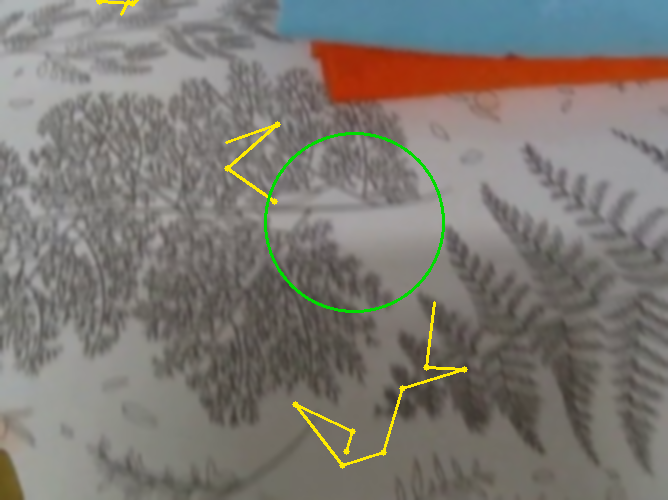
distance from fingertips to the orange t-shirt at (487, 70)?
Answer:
~13.7cm
